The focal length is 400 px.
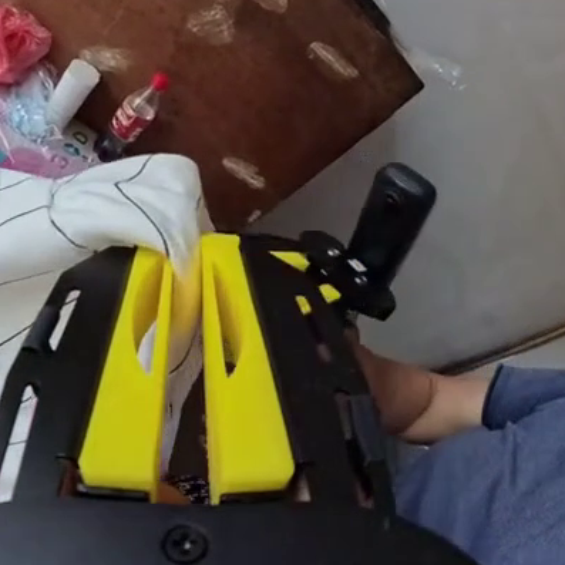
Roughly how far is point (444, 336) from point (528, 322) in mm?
588

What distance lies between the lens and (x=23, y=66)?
0.663 meters

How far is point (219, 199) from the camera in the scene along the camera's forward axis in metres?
1.027

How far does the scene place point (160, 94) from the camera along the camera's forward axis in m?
0.769

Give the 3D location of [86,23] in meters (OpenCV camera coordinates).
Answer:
(-0.396, -0.559, 0.667)

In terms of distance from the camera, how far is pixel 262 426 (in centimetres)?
7.5

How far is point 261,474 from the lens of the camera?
6.8 cm

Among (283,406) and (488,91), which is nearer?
(283,406)

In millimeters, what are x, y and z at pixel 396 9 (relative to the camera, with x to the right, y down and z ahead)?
(461, -939, 1218)

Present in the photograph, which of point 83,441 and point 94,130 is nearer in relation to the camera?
point 83,441

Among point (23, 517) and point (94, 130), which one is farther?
point (94, 130)

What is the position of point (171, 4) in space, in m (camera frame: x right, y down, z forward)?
(-0.198, -0.562, 0.664)

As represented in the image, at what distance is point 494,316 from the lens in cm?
239.8

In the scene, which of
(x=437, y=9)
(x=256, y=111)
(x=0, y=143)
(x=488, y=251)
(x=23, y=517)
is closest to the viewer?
(x=23, y=517)

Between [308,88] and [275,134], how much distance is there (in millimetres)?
135

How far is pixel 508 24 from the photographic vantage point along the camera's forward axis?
1.227 meters

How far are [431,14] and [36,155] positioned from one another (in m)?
1.394

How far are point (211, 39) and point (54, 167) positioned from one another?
0.430 m

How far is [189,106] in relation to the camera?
83.6 cm

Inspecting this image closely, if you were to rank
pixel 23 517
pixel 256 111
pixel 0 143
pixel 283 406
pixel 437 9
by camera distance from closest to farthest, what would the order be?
1. pixel 23 517
2. pixel 283 406
3. pixel 0 143
4. pixel 256 111
5. pixel 437 9

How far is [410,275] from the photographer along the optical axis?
7.140 ft

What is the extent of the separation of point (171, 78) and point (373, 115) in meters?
0.468

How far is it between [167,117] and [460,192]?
1.450 meters
